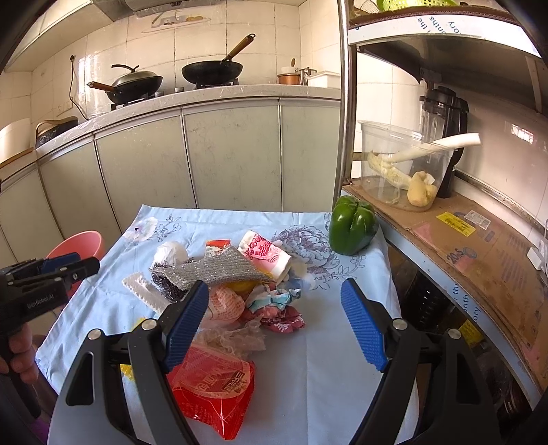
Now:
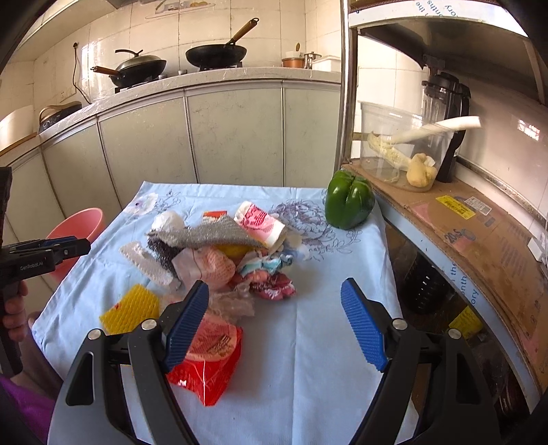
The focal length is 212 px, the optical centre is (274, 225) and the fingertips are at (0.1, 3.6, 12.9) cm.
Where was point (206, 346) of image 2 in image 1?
[221, 384]
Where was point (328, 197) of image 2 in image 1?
[332, 224]
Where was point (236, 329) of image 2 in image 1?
[249, 365]
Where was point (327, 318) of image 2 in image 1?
[336, 345]
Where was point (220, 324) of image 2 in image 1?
[233, 361]
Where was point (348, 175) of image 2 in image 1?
[351, 201]
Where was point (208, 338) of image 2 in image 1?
[222, 375]
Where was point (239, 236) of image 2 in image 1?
[247, 271]
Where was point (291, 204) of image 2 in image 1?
[294, 231]
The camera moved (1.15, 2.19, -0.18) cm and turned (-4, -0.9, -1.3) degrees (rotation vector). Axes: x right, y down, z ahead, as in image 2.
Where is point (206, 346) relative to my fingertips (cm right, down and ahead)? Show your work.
Match in image 1: (221, 384)
Lens distortion: too large to triangulate
Estimated depth ≈ 15.1 cm
Right of the camera ≈ -5.8 cm
Down from the camera ≈ 10.2 cm
From the fingertips = (right, down, depth) - fingertips = (-5.8, 10.2, 15.1) - (0.1, 3.6, 12.9) = (-5.9, 6.6, 2.2) cm
If I closed now, would that point be between the fingertips? no
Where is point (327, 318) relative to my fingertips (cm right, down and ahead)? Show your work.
Match in image 1: (336, 345)
Lens distortion: too large to triangulate
Estimated depth ≈ 20.9 cm
Right of the camera ≈ 5.7 cm
Down from the camera ≈ 10.0 cm
From the fingertips = (right, down, depth) - fingertips = (5.7, 10.0, 20.9) - (0.1, 3.6, 12.9) = (5.6, 6.4, 8.0) cm
If I closed now, would that point be between the fingertips? no
